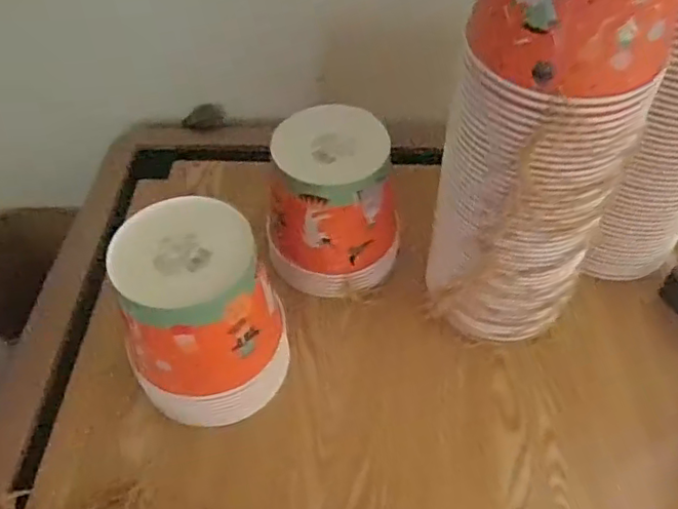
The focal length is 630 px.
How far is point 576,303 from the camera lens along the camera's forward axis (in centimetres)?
73.0

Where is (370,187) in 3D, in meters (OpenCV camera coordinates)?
(0.034, -0.072, 0.674)

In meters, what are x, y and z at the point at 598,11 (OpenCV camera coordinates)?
(0.173, -0.161, 0.418)

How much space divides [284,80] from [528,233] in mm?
555

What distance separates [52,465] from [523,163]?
53.5 cm

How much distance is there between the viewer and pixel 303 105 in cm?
100.8

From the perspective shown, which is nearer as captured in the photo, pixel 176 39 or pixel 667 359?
pixel 667 359

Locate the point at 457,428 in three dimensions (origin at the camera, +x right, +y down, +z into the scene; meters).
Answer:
(0.124, 0.181, 0.653)

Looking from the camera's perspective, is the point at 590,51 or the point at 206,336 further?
the point at 206,336

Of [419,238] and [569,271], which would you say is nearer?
[569,271]

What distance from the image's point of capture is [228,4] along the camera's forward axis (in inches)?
37.15

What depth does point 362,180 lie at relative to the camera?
2.188 feet

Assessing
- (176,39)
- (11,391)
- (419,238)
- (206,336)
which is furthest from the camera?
(176,39)

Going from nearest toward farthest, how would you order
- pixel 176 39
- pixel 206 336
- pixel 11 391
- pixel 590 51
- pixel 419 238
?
1. pixel 590 51
2. pixel 206 336
3. pixel 11 391
4. pixel 419 238
5. pixel 176 39

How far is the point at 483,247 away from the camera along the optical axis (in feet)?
1.97

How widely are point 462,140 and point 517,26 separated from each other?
5.58 inches

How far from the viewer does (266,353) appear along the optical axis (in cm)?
62.1

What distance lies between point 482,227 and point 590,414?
0.810 ft

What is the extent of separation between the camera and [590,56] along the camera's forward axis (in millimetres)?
438

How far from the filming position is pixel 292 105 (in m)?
1.01

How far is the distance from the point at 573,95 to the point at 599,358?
356mm

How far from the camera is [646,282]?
74.3 cm

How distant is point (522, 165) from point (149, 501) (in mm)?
459
